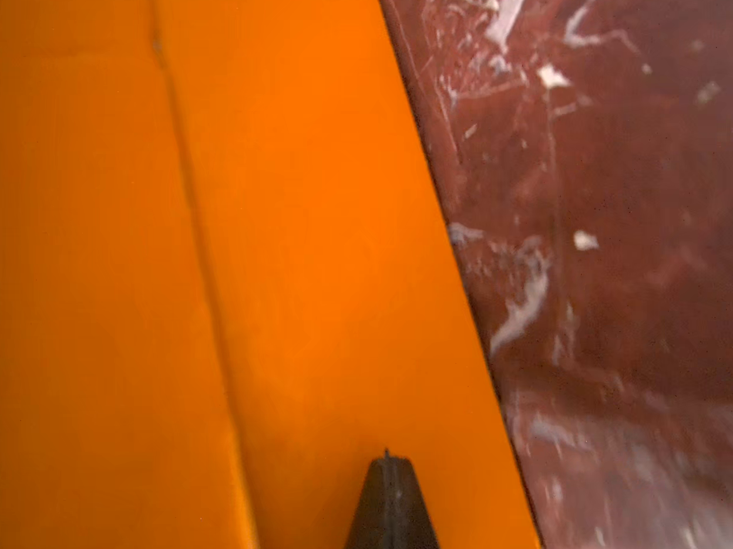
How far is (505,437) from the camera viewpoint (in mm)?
122

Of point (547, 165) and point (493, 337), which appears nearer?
point (547, 165)

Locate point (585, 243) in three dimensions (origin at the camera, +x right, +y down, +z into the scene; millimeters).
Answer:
(56, -8, 98)

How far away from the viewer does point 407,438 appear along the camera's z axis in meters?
0.105

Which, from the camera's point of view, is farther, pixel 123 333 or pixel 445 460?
pixel 445 460

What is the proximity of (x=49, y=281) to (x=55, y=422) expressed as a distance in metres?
0.023

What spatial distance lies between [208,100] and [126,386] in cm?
6.1

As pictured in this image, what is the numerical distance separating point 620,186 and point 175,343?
10.3 cm

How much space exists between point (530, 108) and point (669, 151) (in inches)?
1.44

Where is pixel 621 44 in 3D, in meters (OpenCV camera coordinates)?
(0.058, -0.048, 0.084)

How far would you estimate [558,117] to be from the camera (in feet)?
0.323

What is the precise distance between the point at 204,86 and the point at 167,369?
0.200 ft

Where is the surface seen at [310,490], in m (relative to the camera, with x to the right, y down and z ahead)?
(-0.012, 0.044, 0.090)

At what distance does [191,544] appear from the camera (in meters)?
0.078

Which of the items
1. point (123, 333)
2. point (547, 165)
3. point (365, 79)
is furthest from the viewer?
point (365, 79)

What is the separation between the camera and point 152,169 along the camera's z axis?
86 mm

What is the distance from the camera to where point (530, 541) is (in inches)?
4.65

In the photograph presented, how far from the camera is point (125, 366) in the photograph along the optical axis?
0.255 feet

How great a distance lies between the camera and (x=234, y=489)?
0.083 metres

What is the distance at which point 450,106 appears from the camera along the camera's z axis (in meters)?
0.128

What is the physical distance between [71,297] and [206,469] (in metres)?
0.039

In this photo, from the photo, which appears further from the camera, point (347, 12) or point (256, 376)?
point (347, 12)

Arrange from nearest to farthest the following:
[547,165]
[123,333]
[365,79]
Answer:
[123,333] < [547,165] < [365,79]
